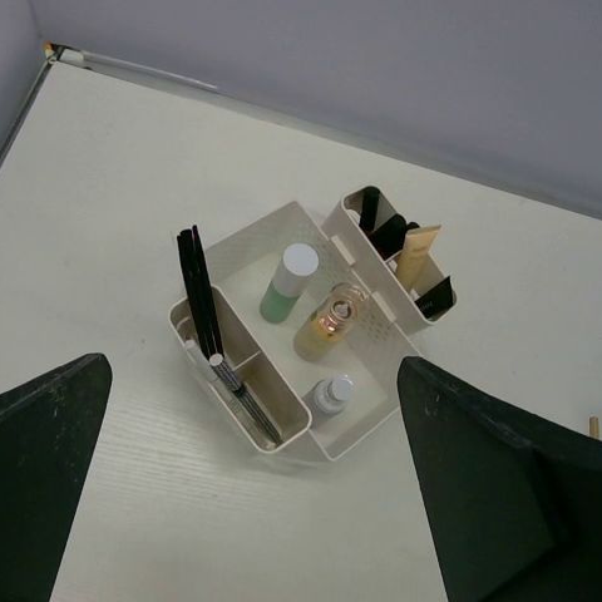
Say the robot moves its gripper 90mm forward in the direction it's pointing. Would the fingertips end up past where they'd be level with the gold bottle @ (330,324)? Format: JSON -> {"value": false}
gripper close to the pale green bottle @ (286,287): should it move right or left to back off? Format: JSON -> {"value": "left"}
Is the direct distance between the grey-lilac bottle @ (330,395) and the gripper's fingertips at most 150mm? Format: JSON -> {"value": false}
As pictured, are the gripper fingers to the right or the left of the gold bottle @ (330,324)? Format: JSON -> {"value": "left"}
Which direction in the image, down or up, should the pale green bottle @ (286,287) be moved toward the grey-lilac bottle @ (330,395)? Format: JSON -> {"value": "down"}
